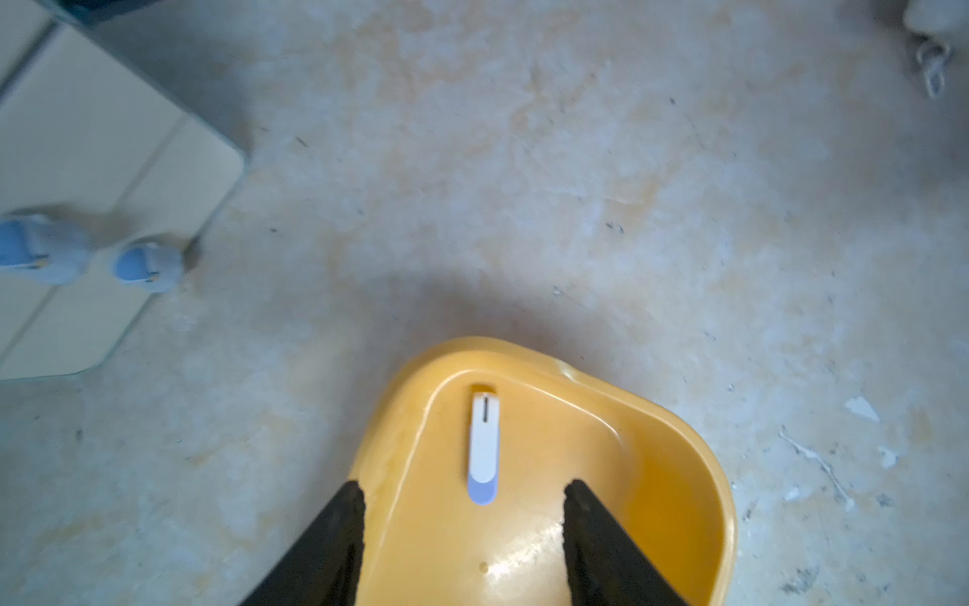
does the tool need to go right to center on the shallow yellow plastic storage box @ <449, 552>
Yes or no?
No.
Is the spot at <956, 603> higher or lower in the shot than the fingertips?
Lower.
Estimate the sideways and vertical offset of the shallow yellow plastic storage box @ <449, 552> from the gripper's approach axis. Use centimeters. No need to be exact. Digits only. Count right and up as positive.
[-1, -13]
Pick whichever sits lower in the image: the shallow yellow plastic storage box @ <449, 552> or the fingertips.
The shallow yellow plastic storage box @ <449, 552>.
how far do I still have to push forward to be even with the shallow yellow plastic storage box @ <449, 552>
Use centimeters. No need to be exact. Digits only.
6
